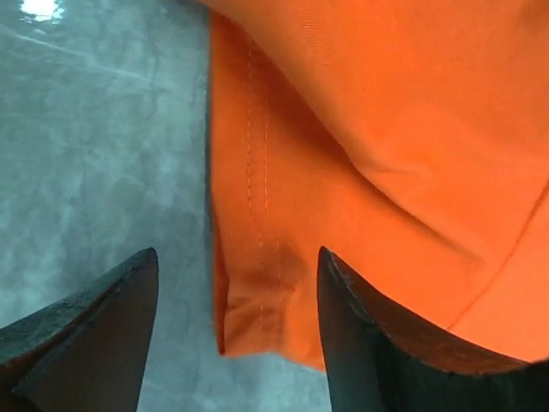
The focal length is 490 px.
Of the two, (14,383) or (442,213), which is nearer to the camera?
(14,383)

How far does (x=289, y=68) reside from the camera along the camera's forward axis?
4.99 inches

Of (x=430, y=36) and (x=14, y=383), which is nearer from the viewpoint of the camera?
(x=14, y=383)

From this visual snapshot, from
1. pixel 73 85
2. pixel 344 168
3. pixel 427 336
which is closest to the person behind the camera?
pixel 427 336

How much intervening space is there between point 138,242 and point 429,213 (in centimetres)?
10.0

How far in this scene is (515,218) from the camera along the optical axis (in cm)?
19.1

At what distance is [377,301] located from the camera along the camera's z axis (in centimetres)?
10.3

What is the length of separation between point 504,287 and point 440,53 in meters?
0.097

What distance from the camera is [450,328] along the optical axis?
0.198m

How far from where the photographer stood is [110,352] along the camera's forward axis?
0.100 meters

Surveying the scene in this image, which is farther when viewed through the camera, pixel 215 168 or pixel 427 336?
pixel 215 168

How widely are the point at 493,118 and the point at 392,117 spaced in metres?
0.046

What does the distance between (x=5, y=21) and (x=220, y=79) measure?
0.207 feet

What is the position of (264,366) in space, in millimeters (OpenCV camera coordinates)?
(-4, 60, 186)

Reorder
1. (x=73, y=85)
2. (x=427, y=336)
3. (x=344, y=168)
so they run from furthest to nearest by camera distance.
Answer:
(x=344, y=168) > (x=73, y=85) > (x=427, y=336)

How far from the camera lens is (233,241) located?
0.539ft

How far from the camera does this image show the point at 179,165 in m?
0.158

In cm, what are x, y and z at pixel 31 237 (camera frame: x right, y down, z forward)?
(-7.7, 1.0, 15.2)

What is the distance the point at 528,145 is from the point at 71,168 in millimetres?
160

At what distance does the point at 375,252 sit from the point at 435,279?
2.8cm

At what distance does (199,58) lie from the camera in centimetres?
15.1

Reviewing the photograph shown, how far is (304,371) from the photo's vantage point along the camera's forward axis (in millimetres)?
191

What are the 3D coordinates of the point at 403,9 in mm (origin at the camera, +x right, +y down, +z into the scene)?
(41, -63, 158)
